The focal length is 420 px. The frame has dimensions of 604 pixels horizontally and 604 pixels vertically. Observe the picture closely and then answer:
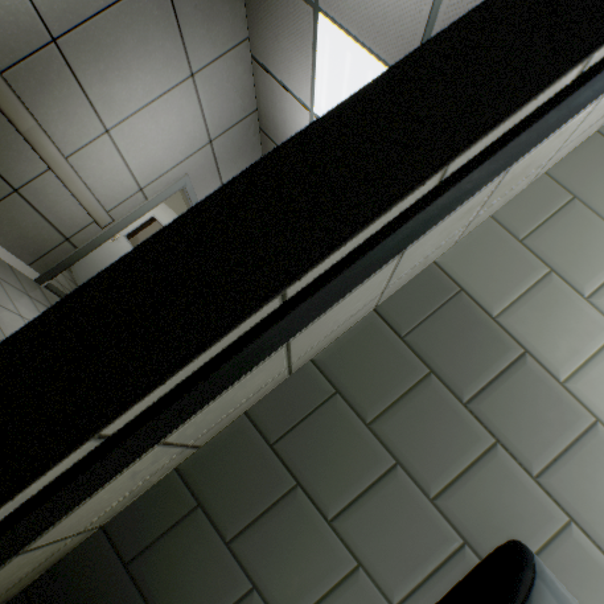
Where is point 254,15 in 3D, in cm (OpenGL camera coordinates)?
(-46, 261, -402)

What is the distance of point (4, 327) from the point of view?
3.01 m

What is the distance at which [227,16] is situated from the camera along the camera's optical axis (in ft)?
13.2

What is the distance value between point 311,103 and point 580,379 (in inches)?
145

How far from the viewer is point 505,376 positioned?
126cm

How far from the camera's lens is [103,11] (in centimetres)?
322

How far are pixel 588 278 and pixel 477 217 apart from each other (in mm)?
400

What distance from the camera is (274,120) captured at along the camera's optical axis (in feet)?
16.4

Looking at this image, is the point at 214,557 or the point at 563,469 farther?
the point at 563,469

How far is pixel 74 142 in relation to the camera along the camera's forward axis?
12.5 feet

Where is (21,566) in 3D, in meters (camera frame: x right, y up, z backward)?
(-0.61, -0.57, -0.83)

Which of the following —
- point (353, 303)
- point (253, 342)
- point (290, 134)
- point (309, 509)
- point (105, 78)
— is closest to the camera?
point (253, 342)

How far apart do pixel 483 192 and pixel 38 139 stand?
3771mm

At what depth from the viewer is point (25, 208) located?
12.9 ft

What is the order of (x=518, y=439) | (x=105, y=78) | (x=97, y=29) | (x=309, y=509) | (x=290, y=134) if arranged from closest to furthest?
(x=309, y=509) < (x=518, y=439) < (x=97, y=29) < (x=105, y=78) < (x=290, y=134)

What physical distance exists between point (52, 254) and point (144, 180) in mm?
1338

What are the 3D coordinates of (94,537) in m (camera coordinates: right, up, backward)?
(-0.57, -0.65, -1.08)

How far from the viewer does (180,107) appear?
4386 mm

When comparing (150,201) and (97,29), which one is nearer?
(97,29)

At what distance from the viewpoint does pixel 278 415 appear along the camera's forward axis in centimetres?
121

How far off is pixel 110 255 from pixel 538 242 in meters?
6.94

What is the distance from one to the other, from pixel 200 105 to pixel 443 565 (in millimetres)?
4658
